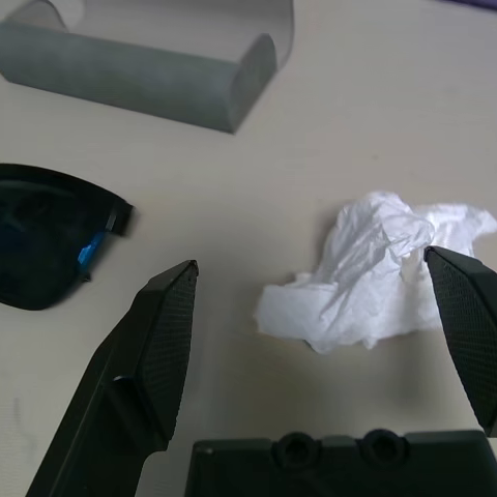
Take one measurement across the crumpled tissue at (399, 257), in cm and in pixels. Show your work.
Actual span ≈ 8.0 cm
Edge pixels: (311, 348), (452, 204)
Apparent span = √((452 - 311)² + (348 - 204)²) = 202 px
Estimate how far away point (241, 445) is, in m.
0.066
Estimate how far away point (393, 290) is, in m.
0.146
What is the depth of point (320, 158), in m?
0.196
